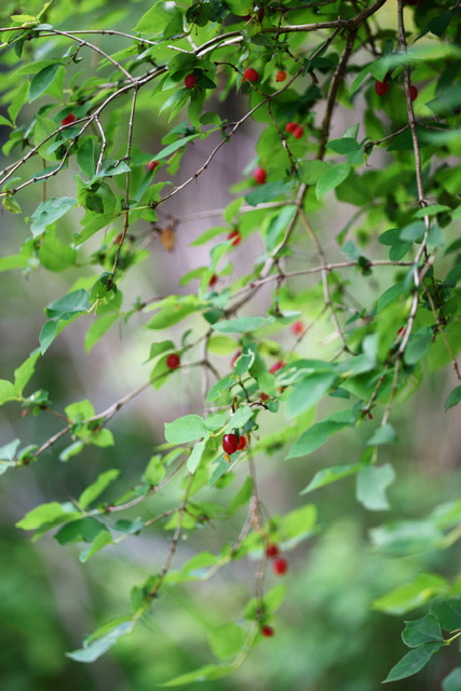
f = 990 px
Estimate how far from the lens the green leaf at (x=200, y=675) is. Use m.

about 0.502 m

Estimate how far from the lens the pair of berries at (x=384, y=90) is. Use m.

about 0.481 m

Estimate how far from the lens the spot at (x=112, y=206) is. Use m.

about 0.414 m

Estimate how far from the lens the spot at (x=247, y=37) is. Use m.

about 0.427 m

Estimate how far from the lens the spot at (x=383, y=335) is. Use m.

about 0.343 m

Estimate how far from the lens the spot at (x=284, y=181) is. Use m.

about 0.462 m

